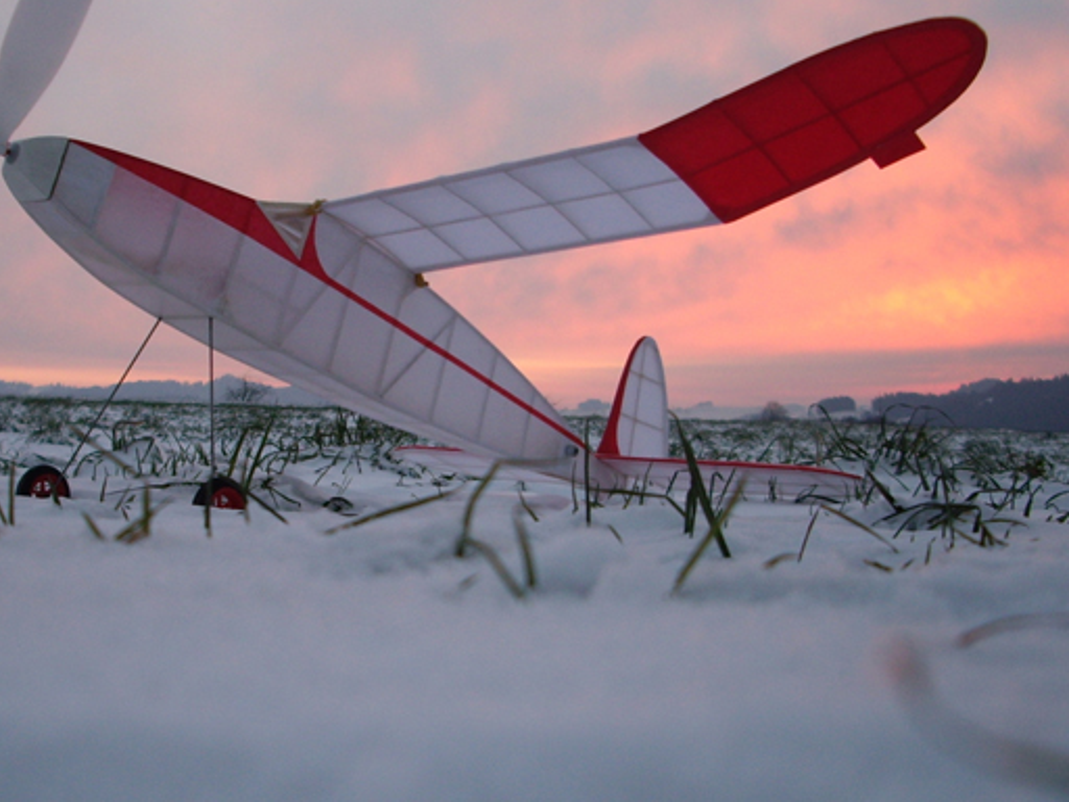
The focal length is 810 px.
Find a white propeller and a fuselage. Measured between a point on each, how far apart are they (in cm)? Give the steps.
White propeller: pixel (26, 67), depth ≈ 44.2 cm
Fuselage: pixel (284, 297), depth ≈ 52.7 cm
Difference in the image plane ≈ 17.5 cm
Depth difference = 52.7 - 44.2 = 8.5 cm
Straight-line distance = √(difference in the image plane² + depth difference²) = √(17.5² + 8.5²) = 19.5 cm
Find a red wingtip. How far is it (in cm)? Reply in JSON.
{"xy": [819, 115], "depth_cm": 47.2}
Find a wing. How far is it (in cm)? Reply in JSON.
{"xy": [690, 157], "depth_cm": 49.6}
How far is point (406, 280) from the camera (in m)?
0.59
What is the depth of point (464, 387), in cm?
60.6
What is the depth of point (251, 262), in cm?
51.4
